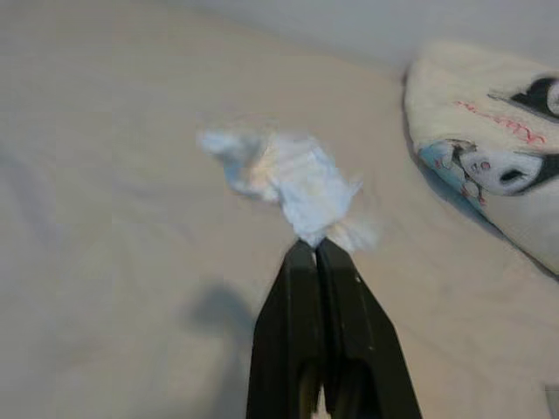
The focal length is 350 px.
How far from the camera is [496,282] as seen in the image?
350 millimetres

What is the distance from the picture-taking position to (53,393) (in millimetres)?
204

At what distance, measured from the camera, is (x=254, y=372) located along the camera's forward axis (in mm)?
66

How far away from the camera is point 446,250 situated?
0.37m

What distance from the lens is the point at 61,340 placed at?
227 millimetres

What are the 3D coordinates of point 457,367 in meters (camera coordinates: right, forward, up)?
(0.135, 0.269, -0.122)

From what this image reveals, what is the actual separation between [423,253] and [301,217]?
0.29 metres

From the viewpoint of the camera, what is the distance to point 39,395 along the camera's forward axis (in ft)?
0.66

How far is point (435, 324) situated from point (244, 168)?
0.25 meters

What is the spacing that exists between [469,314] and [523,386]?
0.06 m

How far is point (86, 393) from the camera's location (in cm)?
20.7

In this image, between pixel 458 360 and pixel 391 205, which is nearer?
pixel 458 360

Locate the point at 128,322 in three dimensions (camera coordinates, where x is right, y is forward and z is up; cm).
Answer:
(-10.3, 24.4, -8.0)

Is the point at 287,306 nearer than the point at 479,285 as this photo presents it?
Yes

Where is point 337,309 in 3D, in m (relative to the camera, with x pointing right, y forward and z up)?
(0.012, 0.073, -0.021)

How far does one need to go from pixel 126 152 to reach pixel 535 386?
427mm

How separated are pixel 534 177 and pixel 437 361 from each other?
0.741ft

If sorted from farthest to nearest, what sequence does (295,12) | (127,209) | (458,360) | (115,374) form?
(295,12), (127,209), (458,360), (115,374)

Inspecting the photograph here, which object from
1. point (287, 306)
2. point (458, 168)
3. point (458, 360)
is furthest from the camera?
point (458, 168)

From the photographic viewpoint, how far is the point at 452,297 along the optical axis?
0.32 m

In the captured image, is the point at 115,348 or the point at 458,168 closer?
the point at 115,348

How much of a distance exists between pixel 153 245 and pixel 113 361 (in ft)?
0.33

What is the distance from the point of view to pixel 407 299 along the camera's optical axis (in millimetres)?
310
